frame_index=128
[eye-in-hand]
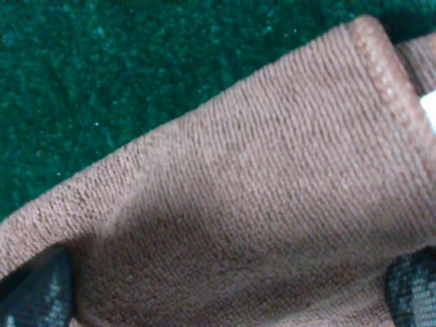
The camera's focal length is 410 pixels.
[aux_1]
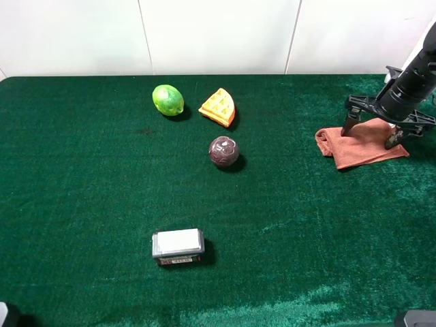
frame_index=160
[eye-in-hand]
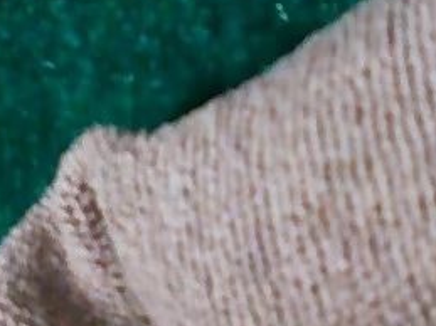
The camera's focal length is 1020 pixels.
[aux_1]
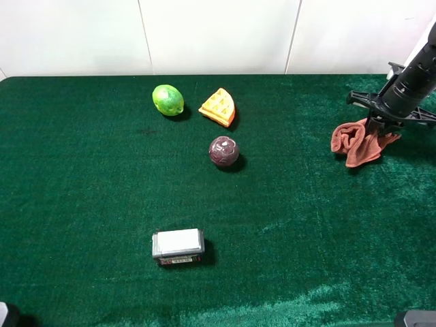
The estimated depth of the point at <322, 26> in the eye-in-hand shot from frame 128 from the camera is 11 centimeters.
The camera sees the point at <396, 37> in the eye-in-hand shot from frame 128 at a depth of 11 centimeters.
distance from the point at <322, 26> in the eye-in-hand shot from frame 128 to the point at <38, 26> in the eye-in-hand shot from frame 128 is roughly 8 centimeters
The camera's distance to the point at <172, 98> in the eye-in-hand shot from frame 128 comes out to 12 centimeters.
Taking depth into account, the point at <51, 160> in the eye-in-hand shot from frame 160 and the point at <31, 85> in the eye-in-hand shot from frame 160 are 1 centimeter apart.
